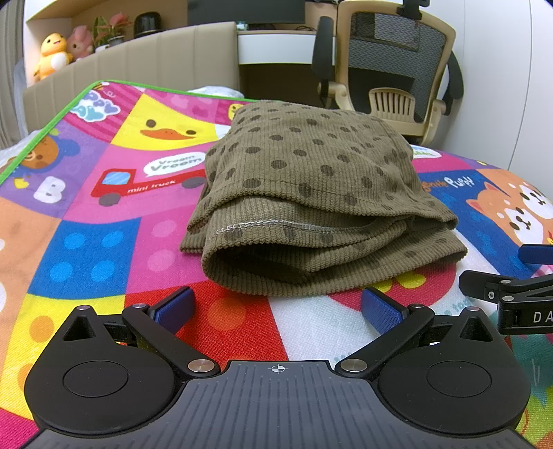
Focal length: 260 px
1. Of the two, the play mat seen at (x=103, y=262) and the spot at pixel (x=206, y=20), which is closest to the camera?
the play mat seen at (x=103, y=262)
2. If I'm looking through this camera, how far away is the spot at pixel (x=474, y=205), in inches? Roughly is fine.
10 in
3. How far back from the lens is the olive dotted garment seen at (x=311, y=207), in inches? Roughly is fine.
6 in
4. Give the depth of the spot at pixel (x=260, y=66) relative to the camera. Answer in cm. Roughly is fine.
119 cm
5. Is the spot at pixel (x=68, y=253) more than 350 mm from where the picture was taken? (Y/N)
N
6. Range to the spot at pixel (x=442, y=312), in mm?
138 mm
